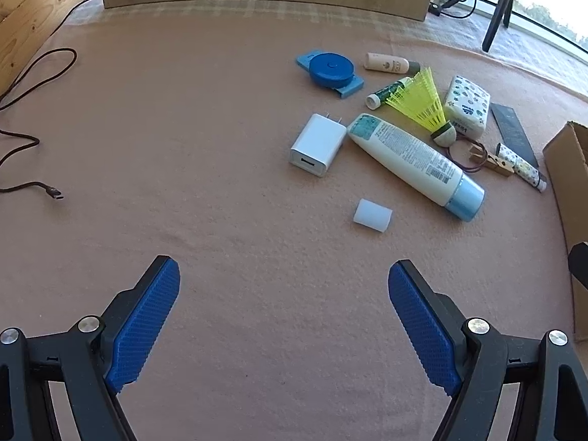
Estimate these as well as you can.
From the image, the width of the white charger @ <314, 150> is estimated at 3.5 cm.
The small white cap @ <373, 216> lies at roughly 24.3 cm from the camera.
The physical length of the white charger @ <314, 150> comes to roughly 5.2 cm.
